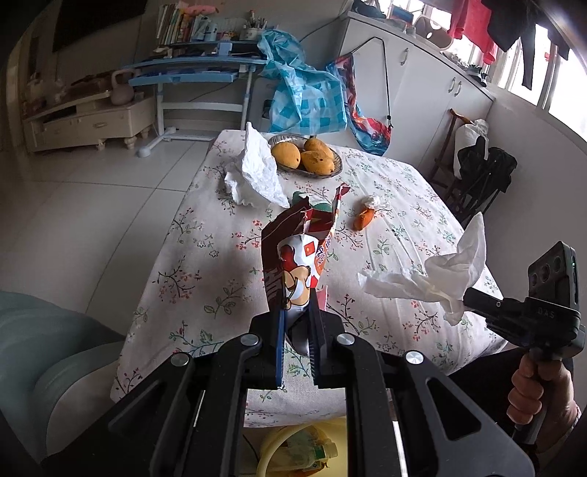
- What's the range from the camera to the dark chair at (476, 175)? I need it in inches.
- 35.7 inches
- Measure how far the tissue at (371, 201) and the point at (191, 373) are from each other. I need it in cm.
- 32.5 centimeters
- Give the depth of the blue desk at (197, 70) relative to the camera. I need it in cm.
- 76.6 centimeters
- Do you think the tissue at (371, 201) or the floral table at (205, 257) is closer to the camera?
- the floral table
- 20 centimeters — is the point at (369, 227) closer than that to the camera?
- nope
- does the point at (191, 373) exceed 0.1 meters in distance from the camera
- nope
